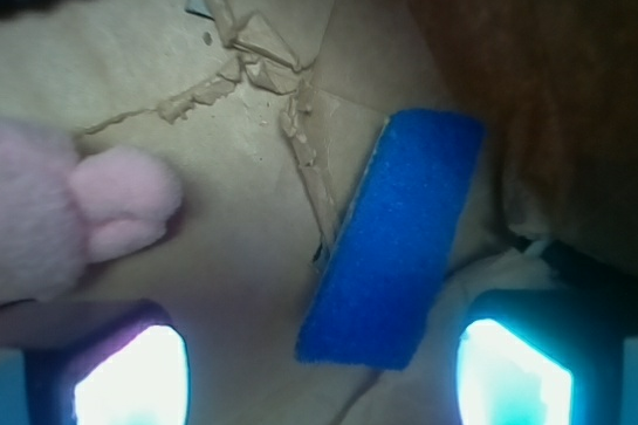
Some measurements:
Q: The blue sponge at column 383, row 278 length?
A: 70 mm
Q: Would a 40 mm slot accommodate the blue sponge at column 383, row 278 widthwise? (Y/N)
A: Y
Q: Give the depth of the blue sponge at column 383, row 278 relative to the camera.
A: 96 mm
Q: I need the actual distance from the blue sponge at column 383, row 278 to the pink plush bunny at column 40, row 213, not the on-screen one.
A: 77 mm
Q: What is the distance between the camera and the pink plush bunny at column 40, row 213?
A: 73 mm
